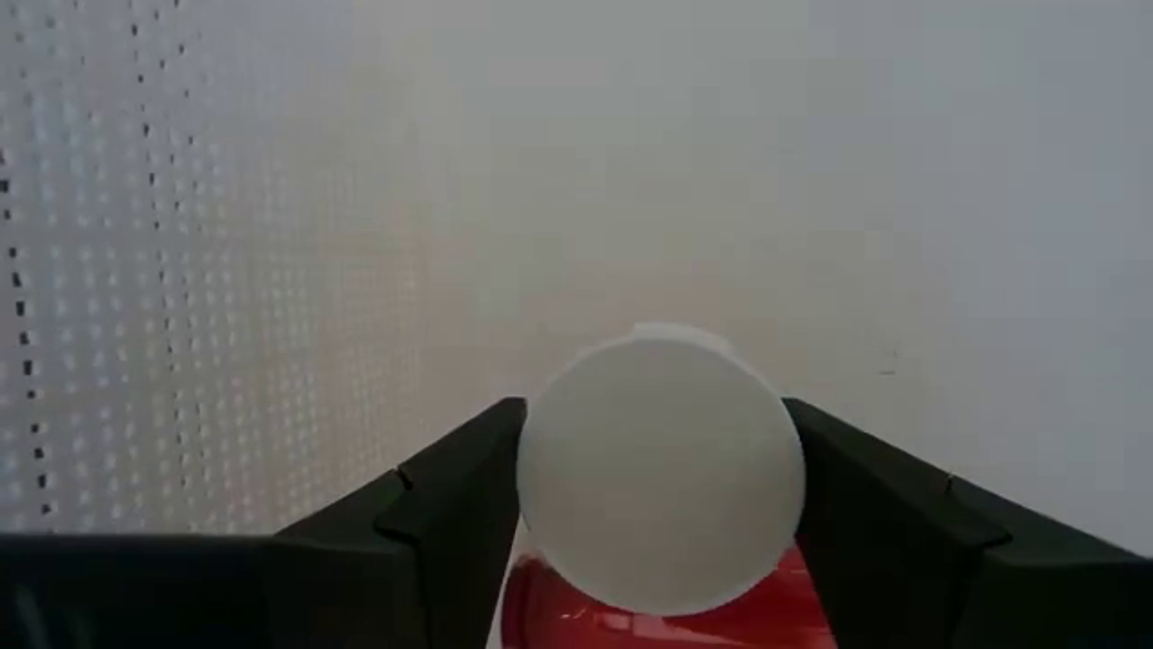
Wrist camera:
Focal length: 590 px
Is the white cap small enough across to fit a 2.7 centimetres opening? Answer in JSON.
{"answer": false}
